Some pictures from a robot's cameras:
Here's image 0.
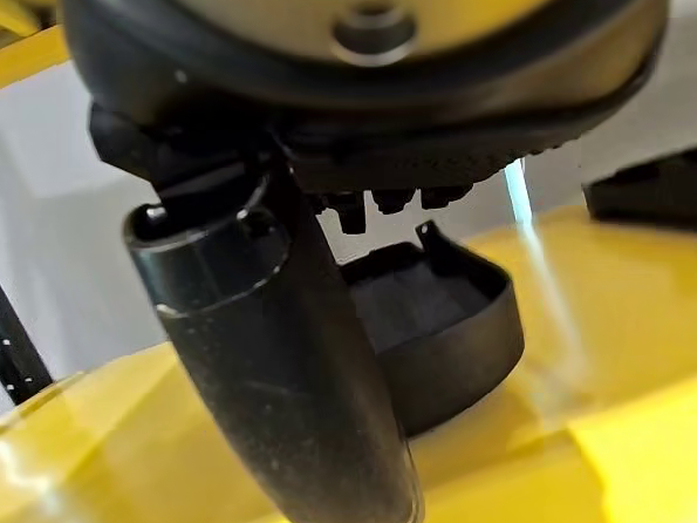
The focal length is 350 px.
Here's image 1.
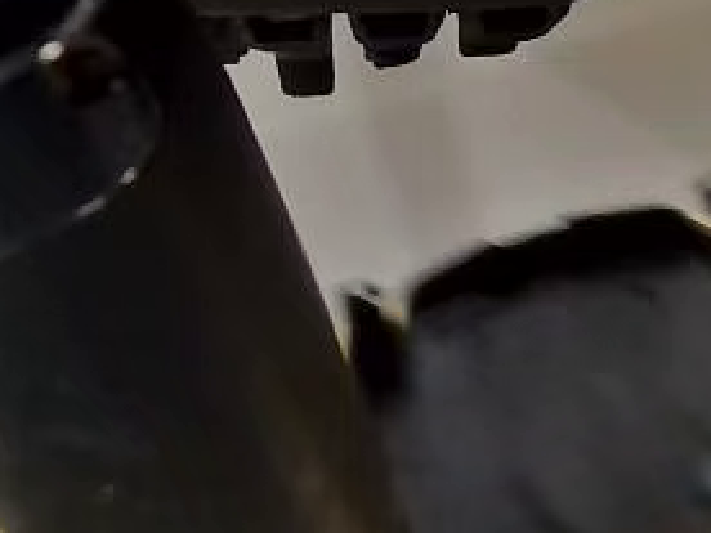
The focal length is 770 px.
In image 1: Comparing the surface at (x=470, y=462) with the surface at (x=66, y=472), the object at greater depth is the surface at (x=470, y=462).
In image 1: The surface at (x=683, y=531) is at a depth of 0.107 m.
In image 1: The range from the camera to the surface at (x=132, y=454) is 0.061 m.
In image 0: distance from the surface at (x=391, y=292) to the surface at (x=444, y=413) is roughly 0.079 m
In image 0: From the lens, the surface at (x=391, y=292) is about 0.188 m away.
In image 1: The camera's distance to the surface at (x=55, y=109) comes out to 0.050 m.
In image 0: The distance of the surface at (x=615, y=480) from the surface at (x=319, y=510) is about 0.091 m.
